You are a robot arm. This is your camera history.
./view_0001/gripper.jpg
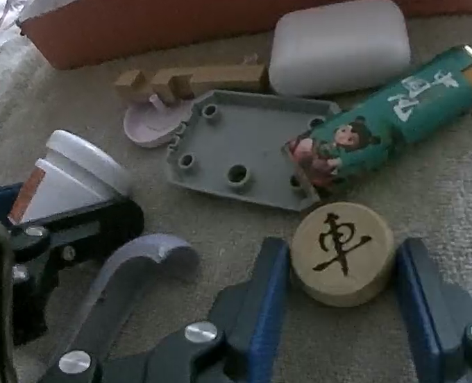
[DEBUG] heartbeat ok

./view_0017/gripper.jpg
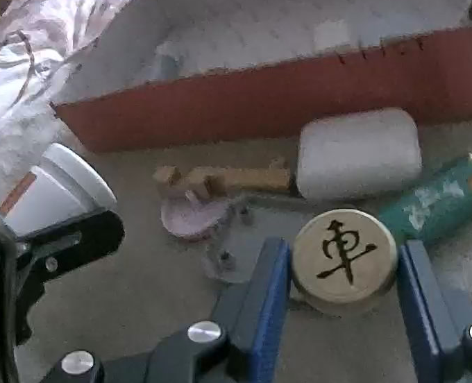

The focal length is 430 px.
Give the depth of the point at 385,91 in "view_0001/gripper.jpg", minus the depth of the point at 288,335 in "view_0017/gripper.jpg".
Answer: -1.0 inches
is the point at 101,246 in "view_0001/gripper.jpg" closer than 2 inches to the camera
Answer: No
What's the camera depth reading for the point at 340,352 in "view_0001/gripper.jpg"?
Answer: 4.5 inches
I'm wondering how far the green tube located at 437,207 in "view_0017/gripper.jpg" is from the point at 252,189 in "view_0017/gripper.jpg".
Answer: 3.4 inches
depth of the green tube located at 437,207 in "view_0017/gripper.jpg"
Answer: 5.9 inches
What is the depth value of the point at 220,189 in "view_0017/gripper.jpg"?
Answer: 8.4 inches
